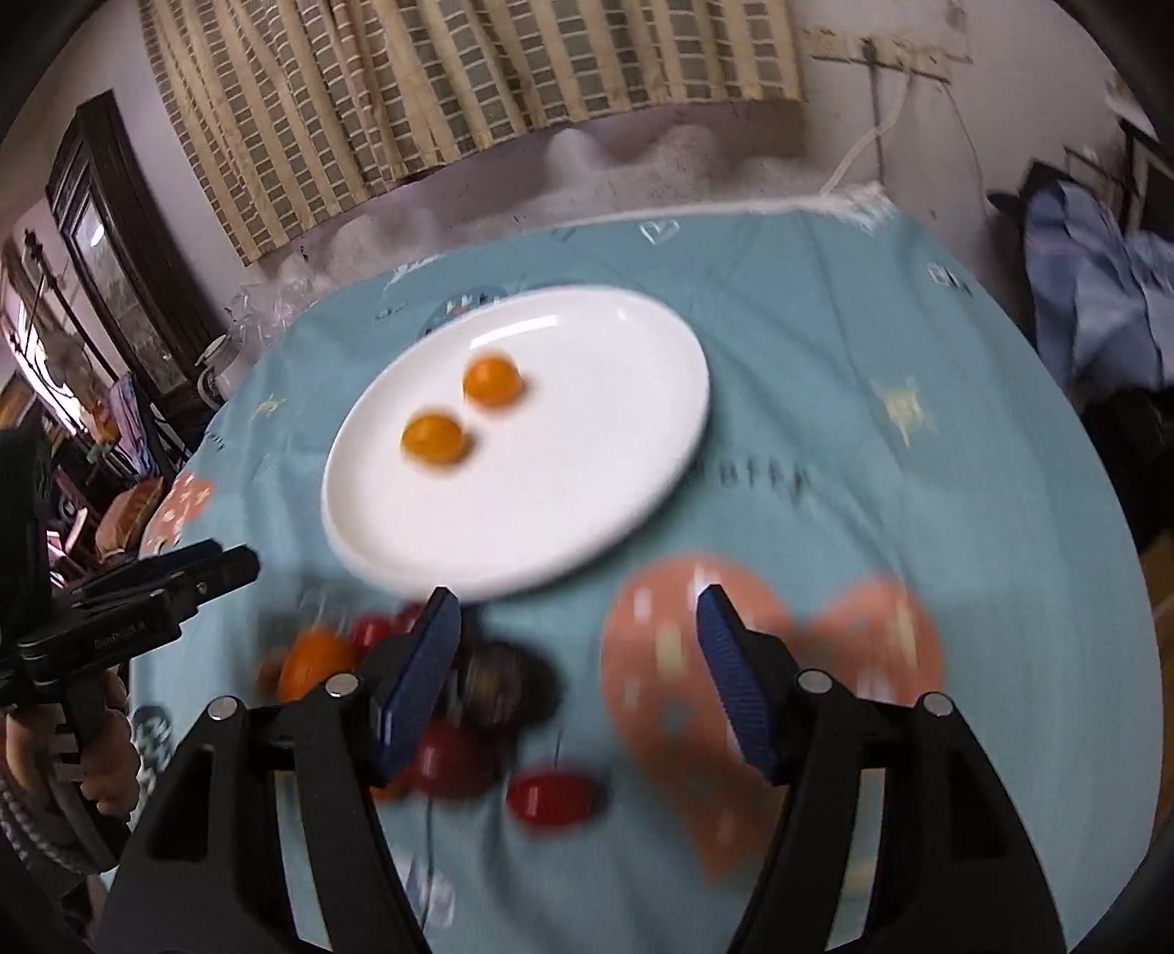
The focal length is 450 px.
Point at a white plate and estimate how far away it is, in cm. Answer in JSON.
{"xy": [569, 468], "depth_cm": 25.3}
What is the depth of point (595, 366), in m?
0.30
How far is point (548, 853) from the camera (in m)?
0.14
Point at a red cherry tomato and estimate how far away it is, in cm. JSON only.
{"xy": [548, 796], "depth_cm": 13.6}
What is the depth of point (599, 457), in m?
0.25
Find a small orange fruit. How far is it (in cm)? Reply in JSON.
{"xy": [495, 382], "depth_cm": 28.8}
